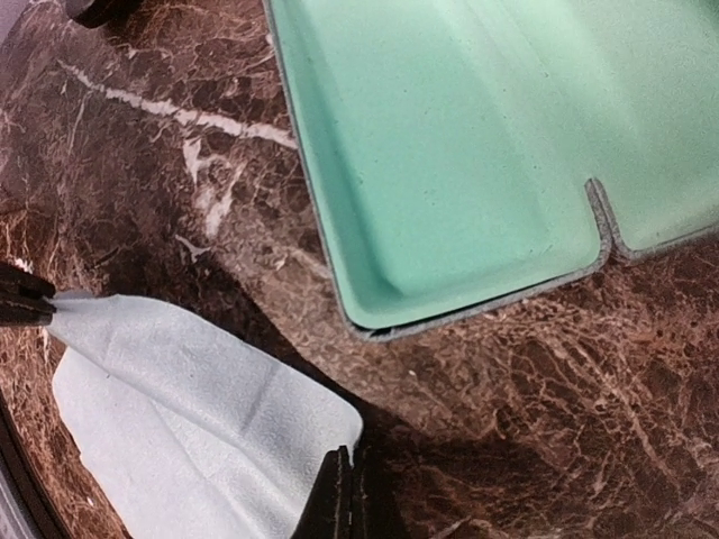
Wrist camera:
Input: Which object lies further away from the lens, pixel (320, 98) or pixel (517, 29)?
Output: pixel (320, 98)
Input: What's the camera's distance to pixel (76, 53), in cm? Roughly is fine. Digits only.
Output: 19
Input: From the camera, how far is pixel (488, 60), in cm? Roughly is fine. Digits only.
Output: 10
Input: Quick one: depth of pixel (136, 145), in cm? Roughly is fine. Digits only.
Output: 15
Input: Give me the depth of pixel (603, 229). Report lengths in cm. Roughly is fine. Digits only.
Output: 8
